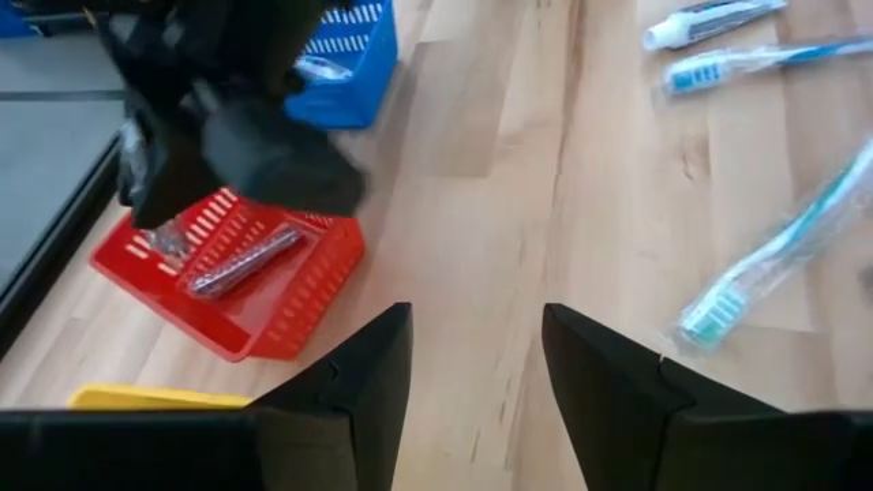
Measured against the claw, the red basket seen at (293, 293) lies left.
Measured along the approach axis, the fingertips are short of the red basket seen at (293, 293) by 4.7in.
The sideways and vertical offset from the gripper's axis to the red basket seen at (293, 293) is 3.5in left and 1.9in down.
